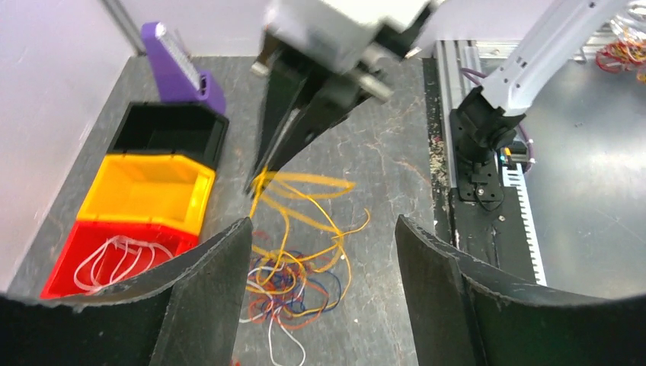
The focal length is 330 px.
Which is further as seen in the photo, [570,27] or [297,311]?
[297,311]

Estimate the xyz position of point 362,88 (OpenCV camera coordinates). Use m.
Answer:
(0.019, -0.053, 0.185)

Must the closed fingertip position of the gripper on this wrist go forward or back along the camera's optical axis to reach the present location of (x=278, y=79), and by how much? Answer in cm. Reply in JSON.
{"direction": "forward", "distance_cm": 3.0}

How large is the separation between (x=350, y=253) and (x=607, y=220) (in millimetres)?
428

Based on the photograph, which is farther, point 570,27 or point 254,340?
point 254,340

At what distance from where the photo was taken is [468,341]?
0.246 feet

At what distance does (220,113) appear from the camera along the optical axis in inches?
24.94

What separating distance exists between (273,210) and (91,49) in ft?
1.770

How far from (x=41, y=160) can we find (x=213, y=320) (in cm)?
70.3

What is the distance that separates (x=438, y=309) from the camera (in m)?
0.095

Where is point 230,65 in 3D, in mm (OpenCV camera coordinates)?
(-228, -274, 764)

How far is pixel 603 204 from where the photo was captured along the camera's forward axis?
1.804ft

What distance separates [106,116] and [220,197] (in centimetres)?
35.4

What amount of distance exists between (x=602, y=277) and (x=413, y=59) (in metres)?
0.538

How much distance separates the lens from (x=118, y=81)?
0.763 metres

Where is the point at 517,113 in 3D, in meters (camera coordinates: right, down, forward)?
(0.273, -0.100, 0.469)

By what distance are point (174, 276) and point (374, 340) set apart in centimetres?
45.4

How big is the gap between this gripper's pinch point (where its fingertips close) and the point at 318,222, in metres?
0.421

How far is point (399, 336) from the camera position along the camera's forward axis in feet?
1.559

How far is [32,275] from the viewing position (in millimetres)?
549

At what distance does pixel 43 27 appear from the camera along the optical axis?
1.932 ft

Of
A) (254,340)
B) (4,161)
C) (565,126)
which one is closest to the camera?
(254,340)

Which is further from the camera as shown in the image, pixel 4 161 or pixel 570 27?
pixel 4 161

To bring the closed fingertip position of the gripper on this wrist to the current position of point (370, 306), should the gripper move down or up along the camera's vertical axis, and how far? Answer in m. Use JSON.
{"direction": "down", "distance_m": 0.168}

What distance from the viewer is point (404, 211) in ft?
1.858

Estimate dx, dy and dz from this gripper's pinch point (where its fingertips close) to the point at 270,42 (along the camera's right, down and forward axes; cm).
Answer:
(-2.9, -9.5, 2.7)

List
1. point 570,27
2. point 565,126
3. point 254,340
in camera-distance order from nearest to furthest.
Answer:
point 570,27, point 254,340, point 565,126
